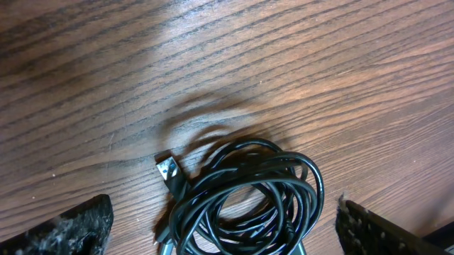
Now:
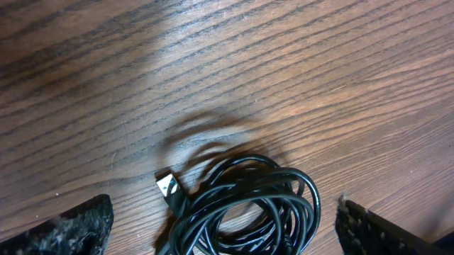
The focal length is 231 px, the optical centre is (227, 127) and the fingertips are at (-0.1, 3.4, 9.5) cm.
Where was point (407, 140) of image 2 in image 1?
[412, 129]
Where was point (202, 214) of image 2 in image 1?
[203, 197]
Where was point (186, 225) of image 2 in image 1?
[186, 209]
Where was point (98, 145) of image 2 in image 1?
[96, 125]
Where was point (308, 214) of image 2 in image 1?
[311, 200]
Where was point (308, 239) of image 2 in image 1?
[311, 224]
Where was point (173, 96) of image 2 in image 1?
[174, 75]
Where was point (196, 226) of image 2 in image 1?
[197, 210]
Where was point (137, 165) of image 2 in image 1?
[136, 147]
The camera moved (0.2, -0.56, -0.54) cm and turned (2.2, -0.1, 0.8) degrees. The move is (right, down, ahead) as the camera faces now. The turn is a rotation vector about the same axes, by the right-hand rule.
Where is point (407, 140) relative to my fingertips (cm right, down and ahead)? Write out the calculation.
In image 1: (412, 129)
Lens distortion: small
With the camera's turn undone = (412, 129) rotated by (-2.2, 0.1, -0.8) degrees = (413, 135)
Shift in x = 413 - 407 = 6 px, too small to triangulate
Depth by eye ~ 23.7 cm
Right of the camera ~ 18.7 cm
Down from the camera ~ 1.3 cm
Offset = (right, down, depth) - fingertips = (18.7, 1.3, 23.7) - (-0.1, 3.4, 9.5) = (18.8, -2.1, 14.2) cm
Is that point where the fingertips would close? no
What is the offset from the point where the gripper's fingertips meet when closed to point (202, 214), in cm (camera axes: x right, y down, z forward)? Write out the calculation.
In image 1: (203, 197)
Lens distortion: small
With the camera's turn undone = (203, 197) rotated by (-2.2, 0.1, -0.8) degrees = (204, 207)
Shift in y = 207 - 214 = -7 px, too small to triangulate
Depth by eye ~ 12.5 cm
Right of the camera = (x - centre x) * depth / focal length = (202 - 227) * 12.5 / 231 = -1.4 cm
Down from the camera = (y - centre y) * depth / focal length = (214 - 127) * 12.5 / 231 = 4.7 cm
Offset = (right, down, depth) - fingertips = (-1.4, 4.7, 12.5) - (-0.1, 3.4, 9.5) = (-1.3, 1.3, 3.0) cm
Is that point where the fingertips would close? no
